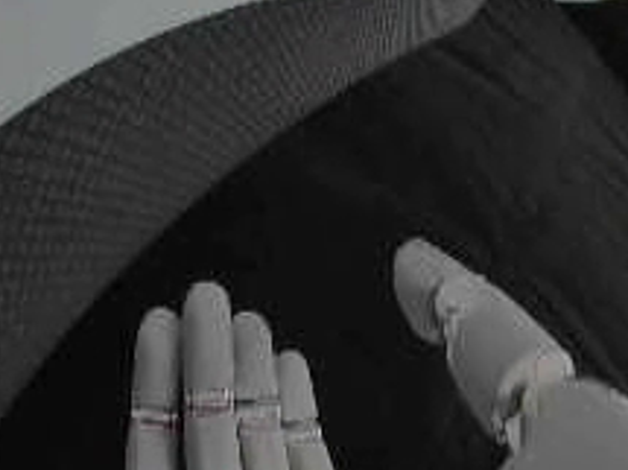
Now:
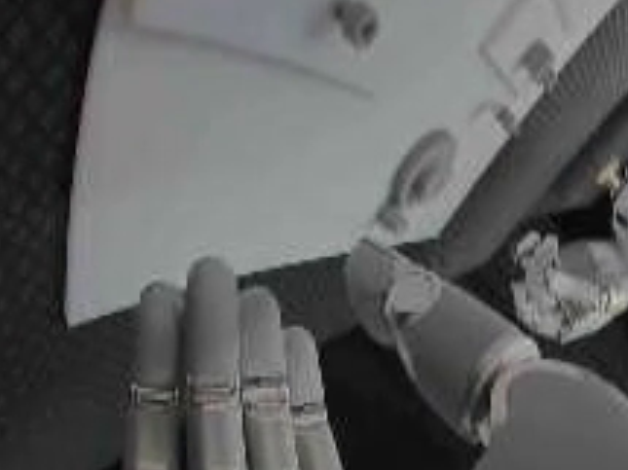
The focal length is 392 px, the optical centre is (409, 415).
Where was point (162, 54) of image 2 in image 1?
out of view
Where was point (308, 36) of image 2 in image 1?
out of view
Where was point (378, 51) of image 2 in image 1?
out of view
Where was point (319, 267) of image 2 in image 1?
[249, 18]
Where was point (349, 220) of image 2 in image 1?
out of view
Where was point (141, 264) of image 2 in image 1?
out of view
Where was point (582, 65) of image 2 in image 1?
out of view
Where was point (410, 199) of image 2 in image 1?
out of view
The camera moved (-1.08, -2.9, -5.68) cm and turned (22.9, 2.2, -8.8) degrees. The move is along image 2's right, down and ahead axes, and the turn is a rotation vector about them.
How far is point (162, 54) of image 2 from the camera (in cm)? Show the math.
Same point in image 1: out of view, so can't triangulate
Depth by eye ≈ 8.9 cm
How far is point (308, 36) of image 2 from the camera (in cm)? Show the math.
Same point in image 1: out of view, so can't triangulate
Depth by eye ≈ 12.5 cm
